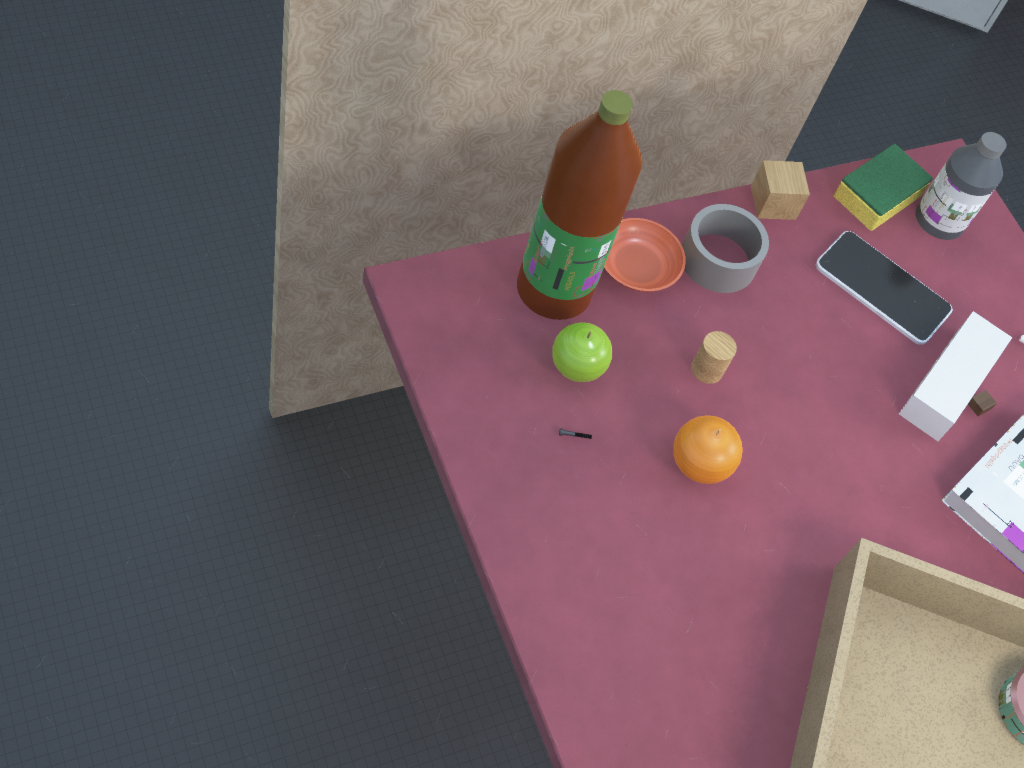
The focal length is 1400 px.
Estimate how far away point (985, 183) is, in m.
1.64
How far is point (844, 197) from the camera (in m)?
1.72
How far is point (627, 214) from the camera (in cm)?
166.6
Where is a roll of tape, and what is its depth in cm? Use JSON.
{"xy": [730, 228], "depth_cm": 165.8}
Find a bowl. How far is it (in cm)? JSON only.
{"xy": [645, 256], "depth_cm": 163.3}
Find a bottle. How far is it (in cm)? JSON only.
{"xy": [962, 187], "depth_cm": 165.1}
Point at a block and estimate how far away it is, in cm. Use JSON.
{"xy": [955, 376], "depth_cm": 157.0}
